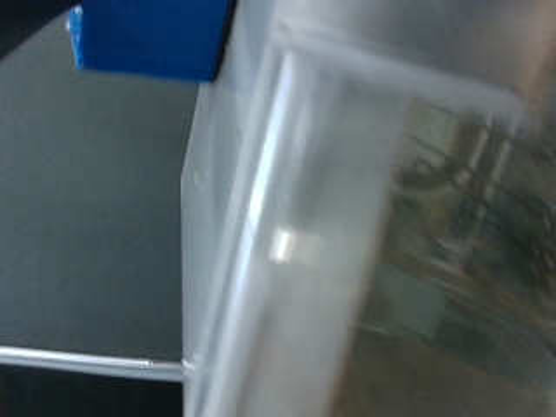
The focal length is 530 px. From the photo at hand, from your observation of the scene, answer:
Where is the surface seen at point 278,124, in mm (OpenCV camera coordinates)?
(-1, -14, 91)

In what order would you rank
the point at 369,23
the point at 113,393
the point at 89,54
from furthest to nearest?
the point at 113,393 > the point at 89,54 > the point at 369,23

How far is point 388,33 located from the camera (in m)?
0.09

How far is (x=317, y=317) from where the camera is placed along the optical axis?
96 mm

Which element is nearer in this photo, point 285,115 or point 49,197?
point 285,115

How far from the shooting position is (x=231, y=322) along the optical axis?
0.10 meters

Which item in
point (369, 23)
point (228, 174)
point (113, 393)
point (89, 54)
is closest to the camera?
point (369, 23)

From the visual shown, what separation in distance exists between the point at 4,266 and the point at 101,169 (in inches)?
5.99

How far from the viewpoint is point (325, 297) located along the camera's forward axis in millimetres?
95

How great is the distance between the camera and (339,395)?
10.1cm

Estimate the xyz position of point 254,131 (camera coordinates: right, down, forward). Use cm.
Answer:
(-0.6, -1.4, 9.7)

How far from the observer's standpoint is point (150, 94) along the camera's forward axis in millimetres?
470

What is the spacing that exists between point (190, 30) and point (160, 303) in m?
0.48

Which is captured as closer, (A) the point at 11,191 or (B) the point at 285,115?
(B) the point at 285,115

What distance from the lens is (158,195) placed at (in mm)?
519

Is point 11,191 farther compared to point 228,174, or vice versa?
point 11,191

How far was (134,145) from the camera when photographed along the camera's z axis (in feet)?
1.61

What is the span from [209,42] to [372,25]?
7.6 cm

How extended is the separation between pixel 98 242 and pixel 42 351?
16.6 cm

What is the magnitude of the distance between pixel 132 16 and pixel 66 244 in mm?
441

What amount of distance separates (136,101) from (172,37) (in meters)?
0.34

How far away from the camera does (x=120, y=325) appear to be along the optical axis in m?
0.60

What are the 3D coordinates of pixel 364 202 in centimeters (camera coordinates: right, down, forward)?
(1.3, -0.1, 9.1)
